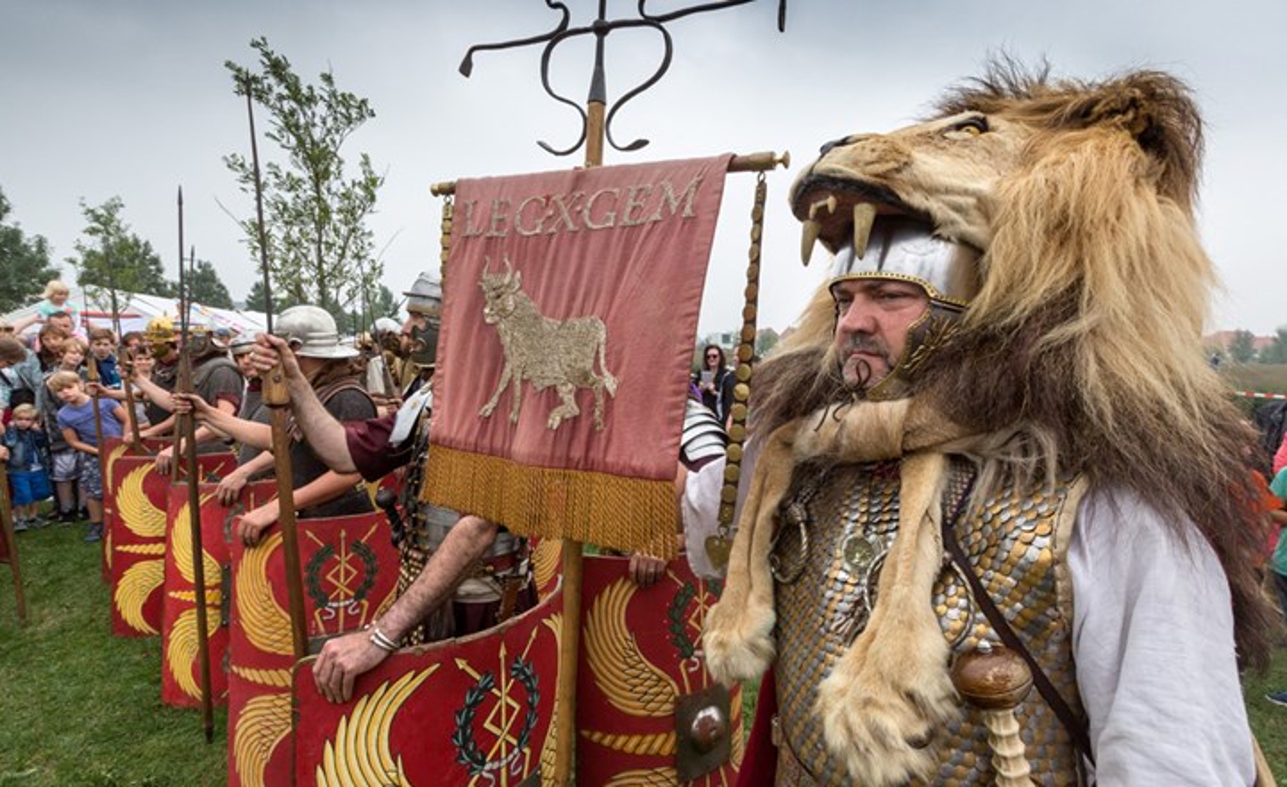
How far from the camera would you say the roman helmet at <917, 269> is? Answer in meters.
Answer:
1.166 m
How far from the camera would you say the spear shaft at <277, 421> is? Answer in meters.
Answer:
1.763 m
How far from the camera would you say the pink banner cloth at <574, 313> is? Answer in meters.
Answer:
1.491 m
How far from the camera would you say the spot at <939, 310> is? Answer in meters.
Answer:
1.163 m
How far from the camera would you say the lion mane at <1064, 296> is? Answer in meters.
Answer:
1.087 m
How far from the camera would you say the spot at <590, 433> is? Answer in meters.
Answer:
1.467 m
